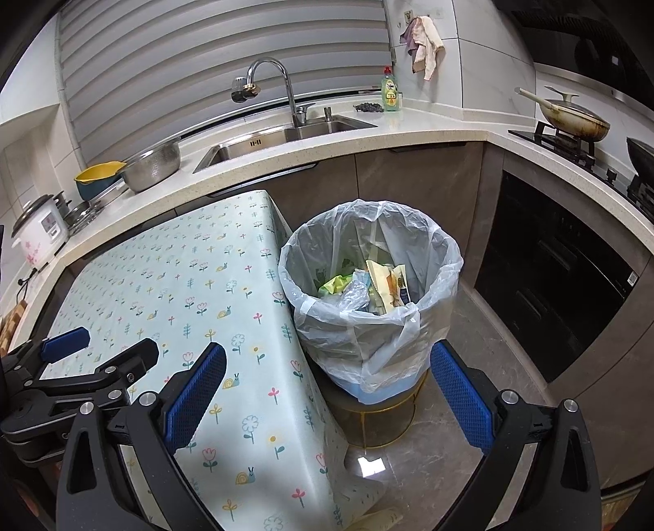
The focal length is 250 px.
Is the surface at [368, 451] nearer to the camera than the surface at [281, 343], or the other way round? Answer in a sentence.
Answer:
The surface at [281, 343] is in front.
Tell me the distance from the viewpoint to the surface at [380, 441]. Report lengths in m. Tell me briefly.
Answer:
Maybe 0.739 m.
The surface at [380, 441] is how far from the surface at [368, 451] in m? Tell me briefly.
Answer:
Approximately 0.056 m.
